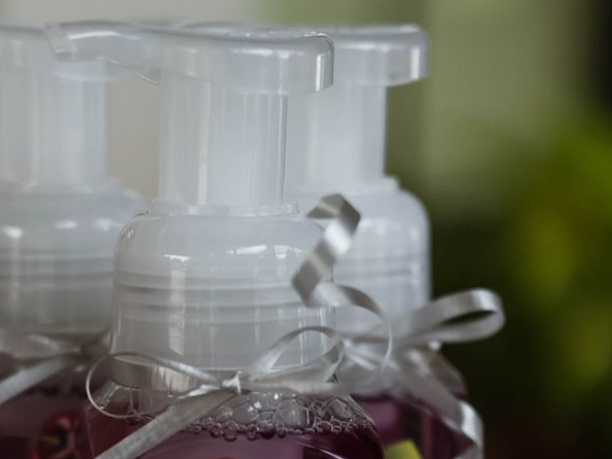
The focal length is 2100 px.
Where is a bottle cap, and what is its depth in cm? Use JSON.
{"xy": [214, 189], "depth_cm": 39.5}
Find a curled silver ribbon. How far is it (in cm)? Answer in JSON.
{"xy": [443, 398], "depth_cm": 43.8}
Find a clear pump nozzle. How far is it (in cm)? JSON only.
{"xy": [29, 177], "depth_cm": 44.2}
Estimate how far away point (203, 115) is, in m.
0.392
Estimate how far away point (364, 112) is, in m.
0.439
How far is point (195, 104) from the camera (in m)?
0.392
